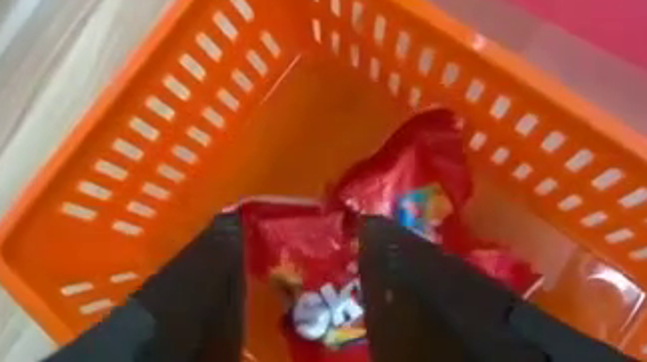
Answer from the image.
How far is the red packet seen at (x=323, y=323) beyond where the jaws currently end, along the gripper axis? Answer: ~5.1 cm.
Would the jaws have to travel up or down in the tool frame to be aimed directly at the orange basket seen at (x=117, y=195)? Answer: Down.
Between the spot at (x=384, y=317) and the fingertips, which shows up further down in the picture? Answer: The spot at (x=384, y=317).
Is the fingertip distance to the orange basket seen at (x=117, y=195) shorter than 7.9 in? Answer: Yes.
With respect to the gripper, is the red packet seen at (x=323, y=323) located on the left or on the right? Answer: Right.
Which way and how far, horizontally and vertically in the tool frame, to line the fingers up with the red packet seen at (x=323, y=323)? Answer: 1.1 cm right, 5.5 cm down.
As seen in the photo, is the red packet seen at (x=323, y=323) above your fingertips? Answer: No.
